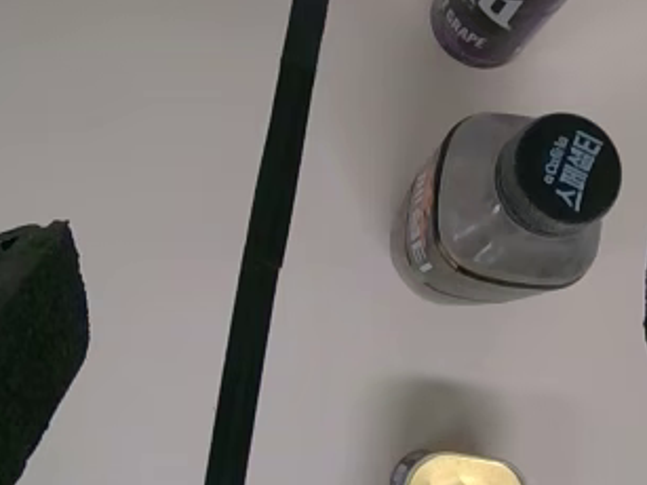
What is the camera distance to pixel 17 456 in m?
0.097

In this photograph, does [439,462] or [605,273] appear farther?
[605,273]

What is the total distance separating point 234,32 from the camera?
1.424ft

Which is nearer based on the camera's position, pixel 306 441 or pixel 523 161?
pixel 523 161

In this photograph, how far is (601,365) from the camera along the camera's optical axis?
42.5 cm

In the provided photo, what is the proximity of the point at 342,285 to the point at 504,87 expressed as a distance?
141 millimetres

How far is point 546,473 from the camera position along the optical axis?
41.3 cm

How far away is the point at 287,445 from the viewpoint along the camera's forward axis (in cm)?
40.3

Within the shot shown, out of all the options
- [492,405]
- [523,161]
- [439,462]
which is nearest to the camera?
[523,161]

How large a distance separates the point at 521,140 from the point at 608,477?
0.751 ft

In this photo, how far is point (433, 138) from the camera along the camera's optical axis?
43.6cm

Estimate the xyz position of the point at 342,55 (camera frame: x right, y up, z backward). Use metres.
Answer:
(0.010, 0.099, -0.438)

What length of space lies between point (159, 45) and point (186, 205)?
3.33 inches

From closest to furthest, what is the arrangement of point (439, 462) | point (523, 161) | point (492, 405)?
point (523, 161) < point (439, 462) < point (492, 405)

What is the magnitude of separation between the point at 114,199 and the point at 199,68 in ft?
0.258

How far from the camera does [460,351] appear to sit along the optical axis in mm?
419

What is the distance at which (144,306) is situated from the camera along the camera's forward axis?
1.336 ft

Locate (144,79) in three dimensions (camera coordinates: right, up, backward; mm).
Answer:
(-89, 82, -425)

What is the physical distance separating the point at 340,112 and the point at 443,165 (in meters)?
0.132

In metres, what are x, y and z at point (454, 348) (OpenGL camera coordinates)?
(0.066, -0.053, -0.418)

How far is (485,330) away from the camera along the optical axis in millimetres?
422

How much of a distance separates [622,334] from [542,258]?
0.525 feet
